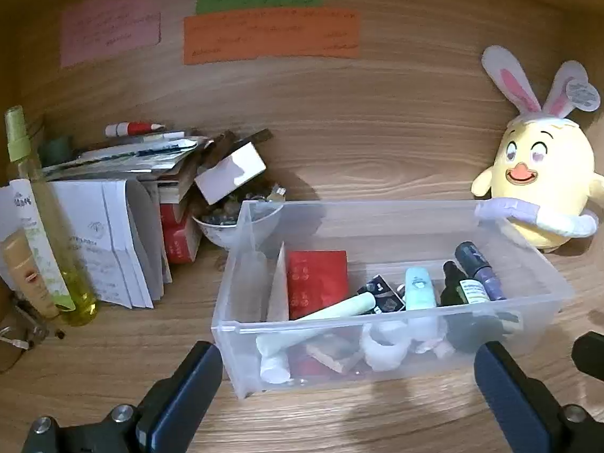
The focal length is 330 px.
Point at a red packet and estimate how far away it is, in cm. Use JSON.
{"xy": [317, 276], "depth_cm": 29.4}
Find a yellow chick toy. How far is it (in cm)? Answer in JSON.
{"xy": [540, 180], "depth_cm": 33.5}
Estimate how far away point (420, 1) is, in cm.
31.1
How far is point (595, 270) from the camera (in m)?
0.366
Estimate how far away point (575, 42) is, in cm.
32.4
